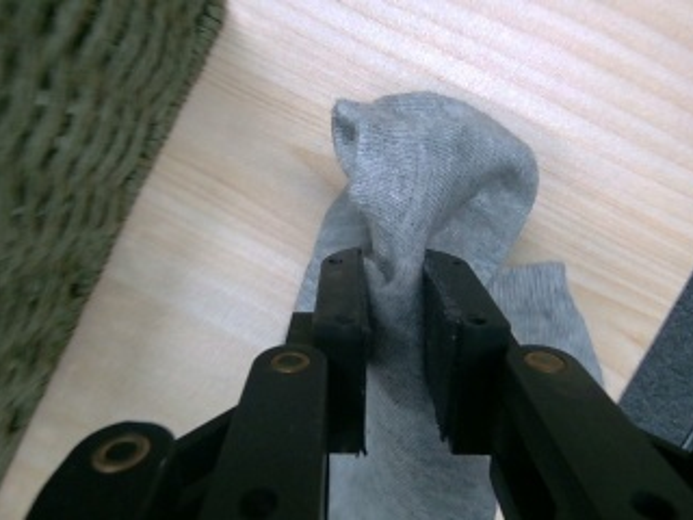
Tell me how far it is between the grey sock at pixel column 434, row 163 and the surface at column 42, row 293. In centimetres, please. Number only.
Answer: 12.0
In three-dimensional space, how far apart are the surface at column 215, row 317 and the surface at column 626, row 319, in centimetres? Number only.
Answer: 14.8
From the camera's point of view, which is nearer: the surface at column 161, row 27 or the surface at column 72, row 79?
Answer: surface at column 72, row 79
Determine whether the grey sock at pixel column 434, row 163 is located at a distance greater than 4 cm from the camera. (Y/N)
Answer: Y.
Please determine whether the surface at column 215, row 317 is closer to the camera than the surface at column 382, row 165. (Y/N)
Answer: N.
